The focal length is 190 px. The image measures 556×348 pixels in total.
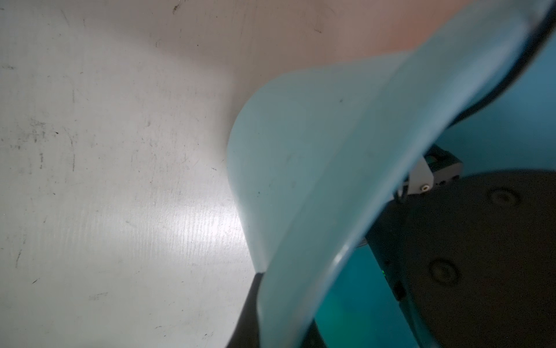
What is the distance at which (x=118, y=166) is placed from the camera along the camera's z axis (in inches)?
7.86

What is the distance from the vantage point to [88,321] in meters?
0.225

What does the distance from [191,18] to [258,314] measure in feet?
0.788

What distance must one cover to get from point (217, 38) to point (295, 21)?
0.313 feet

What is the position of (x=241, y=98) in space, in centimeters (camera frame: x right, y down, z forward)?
(-4.1, -8.3, 22.9)

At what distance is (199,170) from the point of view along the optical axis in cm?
23.1

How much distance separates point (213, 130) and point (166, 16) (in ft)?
0.350

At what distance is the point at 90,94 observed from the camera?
17.8 centimetres

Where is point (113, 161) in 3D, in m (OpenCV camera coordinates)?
(-0.166, -0.012, 0.197)

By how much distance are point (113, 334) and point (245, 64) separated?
34.8 centimetres

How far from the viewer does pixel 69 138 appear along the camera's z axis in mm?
180

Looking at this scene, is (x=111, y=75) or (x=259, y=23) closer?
(x=111, y=75)

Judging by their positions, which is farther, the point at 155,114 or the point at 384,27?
the point at 384,27

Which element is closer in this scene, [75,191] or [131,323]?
[75,191]

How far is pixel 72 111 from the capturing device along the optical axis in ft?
0.578

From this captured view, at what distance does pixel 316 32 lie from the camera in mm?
244

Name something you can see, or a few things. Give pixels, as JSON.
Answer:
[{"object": "bucket wall", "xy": [301, 169]}]

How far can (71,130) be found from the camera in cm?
17.9
